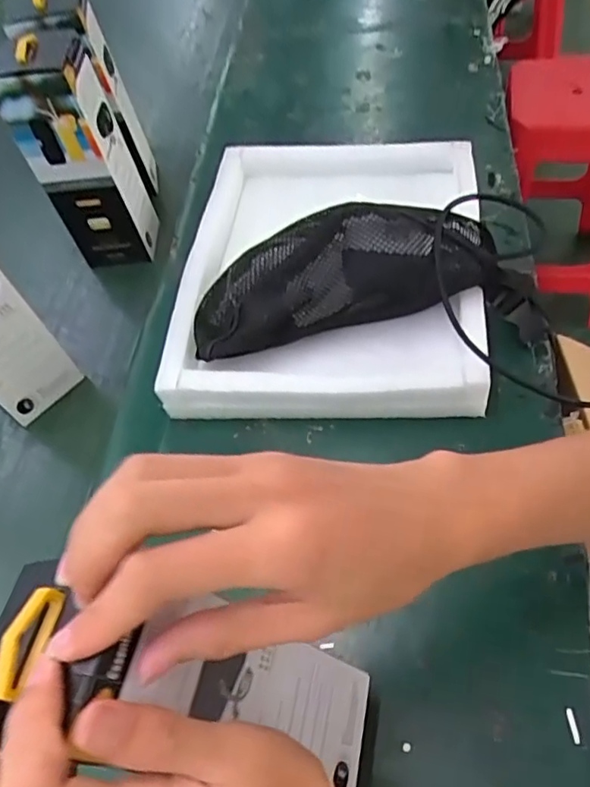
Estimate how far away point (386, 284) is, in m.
0.48
